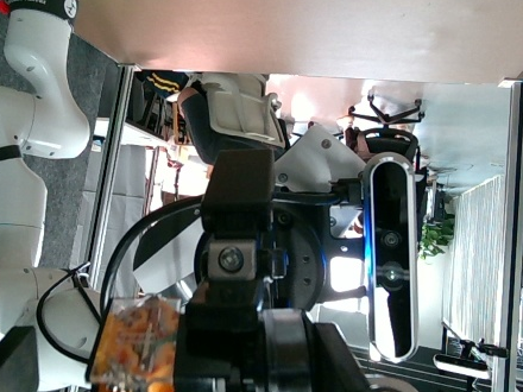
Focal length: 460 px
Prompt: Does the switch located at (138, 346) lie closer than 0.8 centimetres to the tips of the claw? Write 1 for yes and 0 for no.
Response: 0

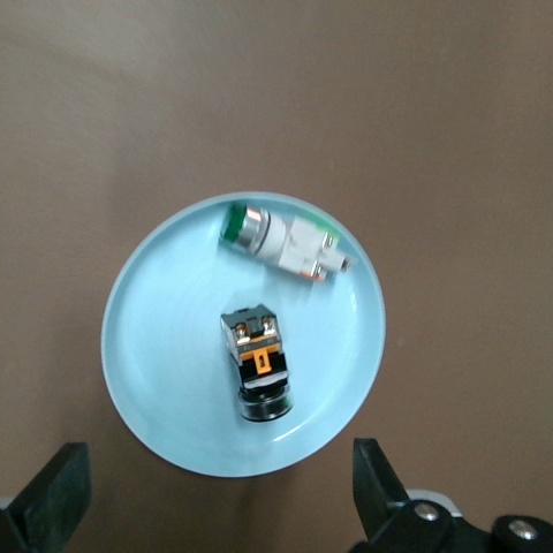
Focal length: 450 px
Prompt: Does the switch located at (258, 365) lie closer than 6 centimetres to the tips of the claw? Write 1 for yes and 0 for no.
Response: 0

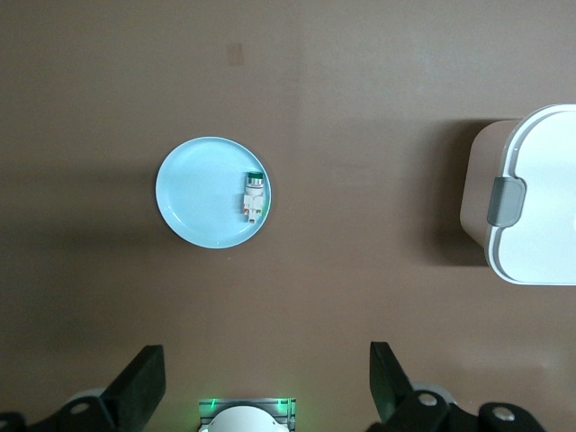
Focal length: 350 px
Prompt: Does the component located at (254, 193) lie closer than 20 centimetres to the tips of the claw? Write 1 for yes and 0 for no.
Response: 0

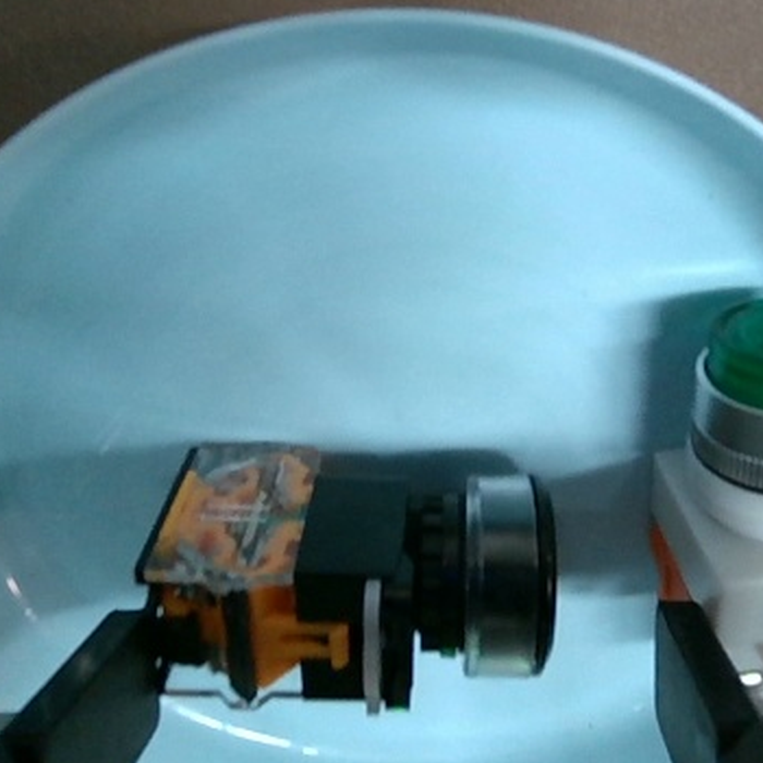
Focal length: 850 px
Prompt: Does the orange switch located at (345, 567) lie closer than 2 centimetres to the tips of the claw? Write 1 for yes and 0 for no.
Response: 0

